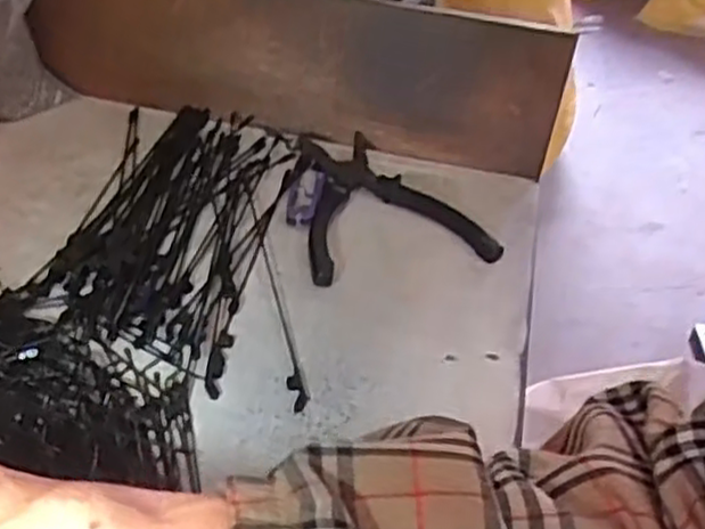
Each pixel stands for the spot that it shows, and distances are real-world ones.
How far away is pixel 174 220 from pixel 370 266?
0.426 ft

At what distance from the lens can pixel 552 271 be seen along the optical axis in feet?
6.63

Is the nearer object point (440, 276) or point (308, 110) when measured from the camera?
point (440, 276)

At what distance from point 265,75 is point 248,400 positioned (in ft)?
1.01

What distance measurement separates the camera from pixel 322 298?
0.50 m

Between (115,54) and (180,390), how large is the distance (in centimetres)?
34.8

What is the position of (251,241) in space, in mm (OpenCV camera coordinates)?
(-64, -15, 526)

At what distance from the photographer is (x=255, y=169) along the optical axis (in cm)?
59.9

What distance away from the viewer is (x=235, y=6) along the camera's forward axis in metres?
0.61

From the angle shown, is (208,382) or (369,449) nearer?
(369,449)

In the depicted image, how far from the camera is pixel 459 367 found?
461mm

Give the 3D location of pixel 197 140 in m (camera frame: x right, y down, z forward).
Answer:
(-0.117, -0.094, 0.627)

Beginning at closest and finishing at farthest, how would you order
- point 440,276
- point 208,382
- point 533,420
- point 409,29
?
point 208,382, point 440,276, point 409,29, point 533,420

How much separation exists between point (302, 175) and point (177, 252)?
0.422 ft

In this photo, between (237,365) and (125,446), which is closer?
(125,446)

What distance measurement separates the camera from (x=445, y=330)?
480 mm

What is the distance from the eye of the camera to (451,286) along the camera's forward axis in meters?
0.52

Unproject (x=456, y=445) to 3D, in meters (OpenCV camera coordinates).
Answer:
(0.035, 0.062, 0.285)

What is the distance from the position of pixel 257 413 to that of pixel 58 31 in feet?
1.33

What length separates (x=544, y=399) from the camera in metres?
0.82

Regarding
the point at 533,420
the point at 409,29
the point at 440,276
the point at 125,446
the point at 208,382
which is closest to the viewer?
the point at 125,446

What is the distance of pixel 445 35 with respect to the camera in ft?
1.96

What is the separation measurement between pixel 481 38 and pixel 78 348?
1.147 feet
